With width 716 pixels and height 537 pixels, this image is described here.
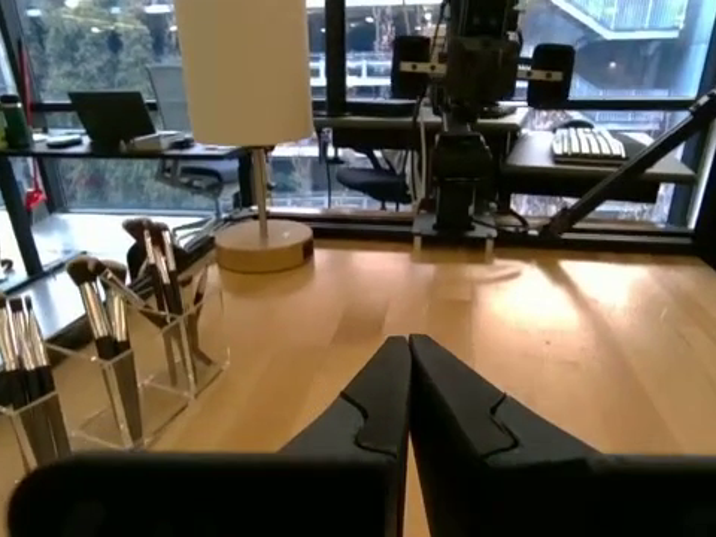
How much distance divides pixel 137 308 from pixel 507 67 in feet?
1.362

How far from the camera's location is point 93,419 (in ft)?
1.236

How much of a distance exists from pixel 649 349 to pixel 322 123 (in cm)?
86.2

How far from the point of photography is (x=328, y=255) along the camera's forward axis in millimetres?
695

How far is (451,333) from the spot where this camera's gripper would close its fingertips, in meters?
0.395

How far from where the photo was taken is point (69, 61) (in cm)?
324.6

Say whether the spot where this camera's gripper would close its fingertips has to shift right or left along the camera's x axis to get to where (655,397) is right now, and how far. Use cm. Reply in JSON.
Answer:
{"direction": "right", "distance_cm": 23.4}

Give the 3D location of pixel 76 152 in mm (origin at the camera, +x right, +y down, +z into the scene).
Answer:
(-1164, -479, 2013)

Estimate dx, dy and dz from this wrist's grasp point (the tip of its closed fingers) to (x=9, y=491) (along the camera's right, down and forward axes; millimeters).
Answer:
(-240, 126, 206)

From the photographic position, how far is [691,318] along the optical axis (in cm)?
51.1

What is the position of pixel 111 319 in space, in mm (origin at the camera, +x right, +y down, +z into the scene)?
(-190, 40, 373)

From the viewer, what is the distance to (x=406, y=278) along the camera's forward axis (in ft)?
2.041

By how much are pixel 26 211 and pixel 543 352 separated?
2.998 meters

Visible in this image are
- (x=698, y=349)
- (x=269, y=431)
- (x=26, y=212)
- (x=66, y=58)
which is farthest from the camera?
(x=66, y=58)

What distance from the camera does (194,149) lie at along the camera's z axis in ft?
6.515

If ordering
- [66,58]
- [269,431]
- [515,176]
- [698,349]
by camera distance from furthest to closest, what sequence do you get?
[66,58], [515,176], [698,349], [269,431]

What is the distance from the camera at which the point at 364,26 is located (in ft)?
8.848

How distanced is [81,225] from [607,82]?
364.2cm

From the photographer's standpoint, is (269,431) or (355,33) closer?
(269,431)

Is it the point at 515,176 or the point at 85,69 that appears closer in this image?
the point at 515,176

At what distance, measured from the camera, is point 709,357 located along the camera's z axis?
1.451 ft

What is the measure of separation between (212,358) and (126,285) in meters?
0.112

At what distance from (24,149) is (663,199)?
236.9 cm

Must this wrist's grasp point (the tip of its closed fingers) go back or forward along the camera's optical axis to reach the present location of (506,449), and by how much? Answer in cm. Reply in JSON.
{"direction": "back", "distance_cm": 5.1}

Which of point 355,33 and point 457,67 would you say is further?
point 355,33

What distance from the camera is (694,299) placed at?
55.2 cm

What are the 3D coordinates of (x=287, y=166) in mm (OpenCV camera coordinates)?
(-459, -664, 3163)
